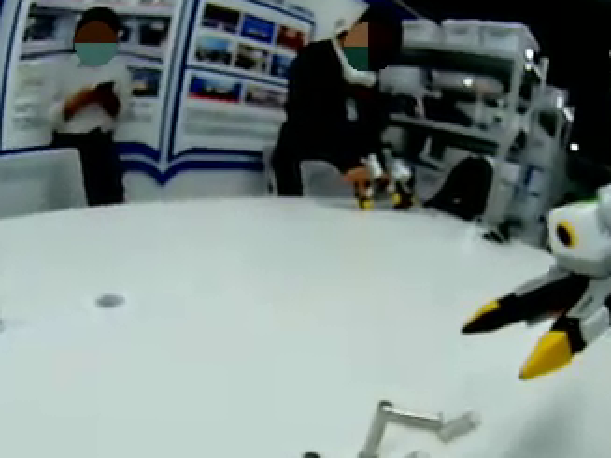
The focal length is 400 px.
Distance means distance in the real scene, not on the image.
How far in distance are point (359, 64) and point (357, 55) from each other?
4.4cm

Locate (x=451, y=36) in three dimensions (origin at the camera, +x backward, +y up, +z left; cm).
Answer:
(-236.6, 136.6, -95.3)

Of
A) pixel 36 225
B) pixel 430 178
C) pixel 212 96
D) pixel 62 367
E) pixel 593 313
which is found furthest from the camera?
pixel 430 178

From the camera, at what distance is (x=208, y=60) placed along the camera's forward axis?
7.344 feet

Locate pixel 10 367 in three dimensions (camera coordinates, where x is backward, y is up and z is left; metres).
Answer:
(-0.303, -0.121, 0.304)

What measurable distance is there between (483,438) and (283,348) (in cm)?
24.1

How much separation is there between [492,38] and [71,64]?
7.770ft

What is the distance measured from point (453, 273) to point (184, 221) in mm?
639

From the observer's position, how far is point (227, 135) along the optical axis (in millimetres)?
2500

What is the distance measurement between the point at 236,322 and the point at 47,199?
83.4 cm

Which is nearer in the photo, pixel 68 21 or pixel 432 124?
pixel 68 21

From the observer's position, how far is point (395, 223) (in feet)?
4.382

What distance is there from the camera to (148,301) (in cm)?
49.2

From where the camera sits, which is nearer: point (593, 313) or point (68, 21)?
point (593, 313)

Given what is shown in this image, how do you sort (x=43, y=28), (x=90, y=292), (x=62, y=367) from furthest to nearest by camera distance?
(x=43, y=28) → (x=90, y=292) → (x=62, y=367)

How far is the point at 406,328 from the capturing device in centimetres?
53.9

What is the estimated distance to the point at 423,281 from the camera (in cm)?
75.9

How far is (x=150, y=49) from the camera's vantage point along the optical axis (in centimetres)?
196.4

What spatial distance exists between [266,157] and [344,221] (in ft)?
5.566

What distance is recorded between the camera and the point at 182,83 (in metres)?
2.172

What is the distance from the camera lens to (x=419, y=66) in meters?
3.049

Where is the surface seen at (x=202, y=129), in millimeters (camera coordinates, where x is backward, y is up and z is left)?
(-2368, 633, 632)
